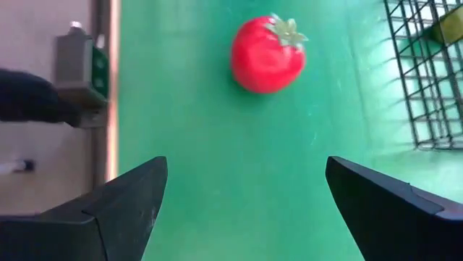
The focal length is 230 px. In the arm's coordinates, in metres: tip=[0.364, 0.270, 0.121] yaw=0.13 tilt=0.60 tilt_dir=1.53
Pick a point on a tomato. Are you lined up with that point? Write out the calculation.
Tomato: pixel (268, 49)
Spot straight below the gripper: (228, 179)
Gap right in the image ≈ 0.029 m
Gap up in the image ≈ 0.111 m
Image right, in the arm's axes = (cos(yaw), sin(yaw)) = (cos(0.13), sin(0.13)) = (0.992, 0.130)
Image up, in the arm's axes = (-sin(yaw), cos(yaw)) = (-0.130, 0.992)
Move = gap right * image right + gap up * image up = 0.029 * (0.992, 0.130) + 0.111 * (-0.130, 0.992) = (0.014, 0.114) m
Target = tip + move = (0.364, 0.270) + (0.014, 0.114) = (0.378, 0.384) m
Length of the move = sqrt(0.014^2 + 0.114^2) = 0.115 m
Lined up (within 0.02 m)? 0.115 >= 0.02, so no
